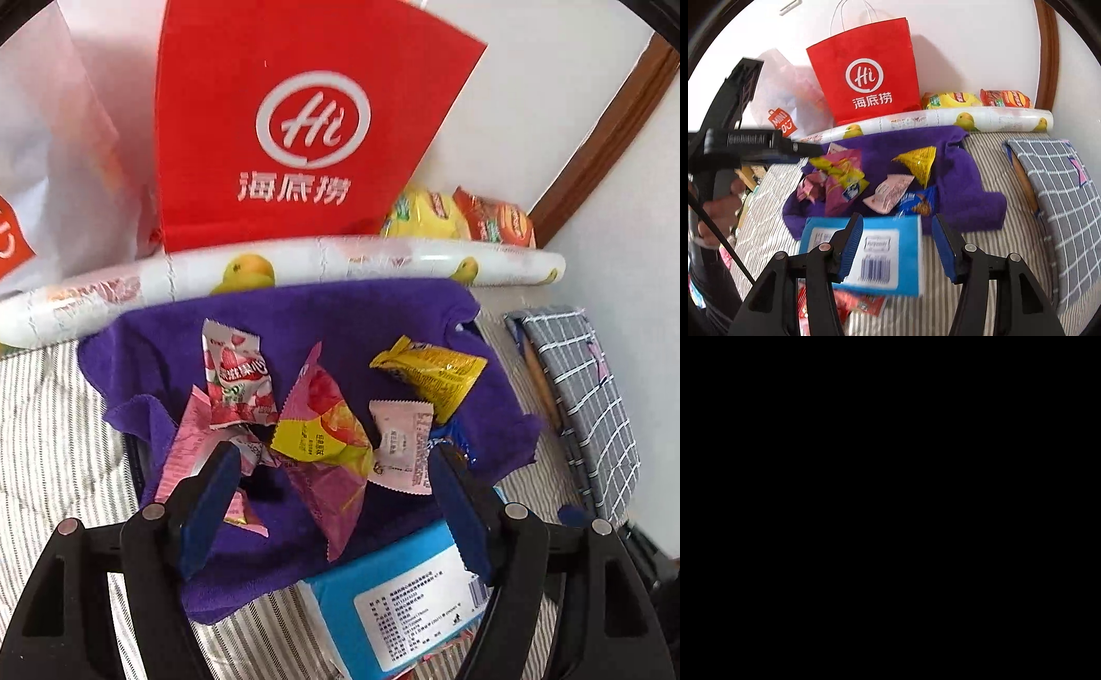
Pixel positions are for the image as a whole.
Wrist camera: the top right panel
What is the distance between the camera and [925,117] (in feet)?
1.036

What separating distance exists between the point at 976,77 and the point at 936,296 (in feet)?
1.771

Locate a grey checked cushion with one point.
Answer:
(1062, 194)

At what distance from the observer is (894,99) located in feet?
1.099

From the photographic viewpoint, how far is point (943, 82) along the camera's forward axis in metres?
0.403

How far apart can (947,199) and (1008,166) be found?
0.161 metres

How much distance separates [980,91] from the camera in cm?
40.2

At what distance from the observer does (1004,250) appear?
0.169 m

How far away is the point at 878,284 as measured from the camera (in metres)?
0.129

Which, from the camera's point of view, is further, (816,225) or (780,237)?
(780,237)

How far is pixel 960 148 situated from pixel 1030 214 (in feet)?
0.569

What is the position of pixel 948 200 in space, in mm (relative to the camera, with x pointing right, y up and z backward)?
(75, -36, -226)

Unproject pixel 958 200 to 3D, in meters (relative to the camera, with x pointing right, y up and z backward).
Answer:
(0.087, -0.035, -0.214)

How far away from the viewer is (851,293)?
14.5 centimetres

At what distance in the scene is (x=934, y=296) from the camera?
15.3 cm

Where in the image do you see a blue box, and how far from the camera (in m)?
(869, 248), 0.154 m

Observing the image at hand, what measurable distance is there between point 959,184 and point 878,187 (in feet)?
0.417

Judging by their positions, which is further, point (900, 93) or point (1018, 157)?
point (900, 93)

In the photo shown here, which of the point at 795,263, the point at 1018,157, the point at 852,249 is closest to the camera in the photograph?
the point at 795,263
